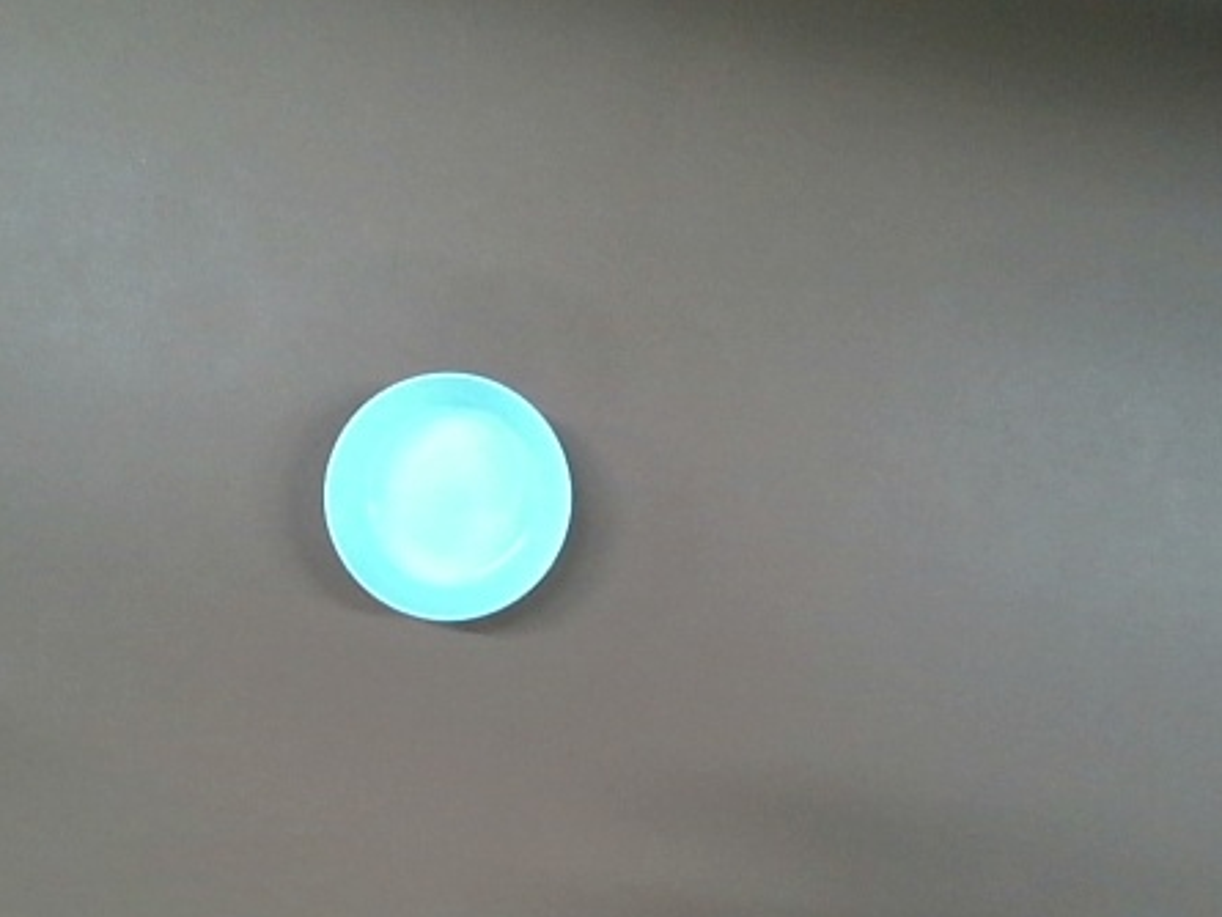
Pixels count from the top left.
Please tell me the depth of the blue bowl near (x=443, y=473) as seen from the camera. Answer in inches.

21.7 in.

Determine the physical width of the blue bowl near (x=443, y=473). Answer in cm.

12.3 cm.

